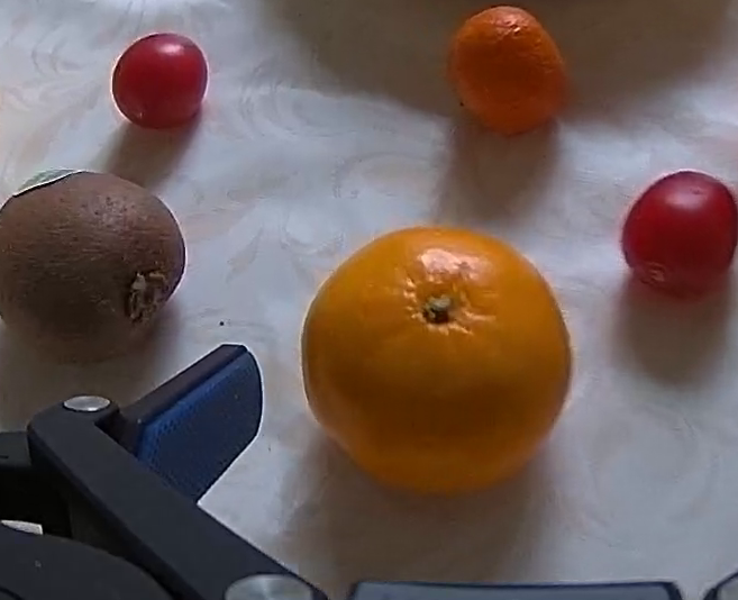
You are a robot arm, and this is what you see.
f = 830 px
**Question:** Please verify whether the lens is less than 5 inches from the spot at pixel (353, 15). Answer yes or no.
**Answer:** No

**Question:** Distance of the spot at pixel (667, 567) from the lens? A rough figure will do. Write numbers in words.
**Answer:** Seven inches

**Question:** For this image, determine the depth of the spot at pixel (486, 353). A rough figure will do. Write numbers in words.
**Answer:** Six inches

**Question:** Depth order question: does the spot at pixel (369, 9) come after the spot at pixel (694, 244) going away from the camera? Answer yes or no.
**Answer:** Yes

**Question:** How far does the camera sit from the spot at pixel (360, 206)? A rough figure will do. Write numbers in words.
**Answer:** Nine inches

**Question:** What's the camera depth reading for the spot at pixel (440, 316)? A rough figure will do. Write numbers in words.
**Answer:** Six inches

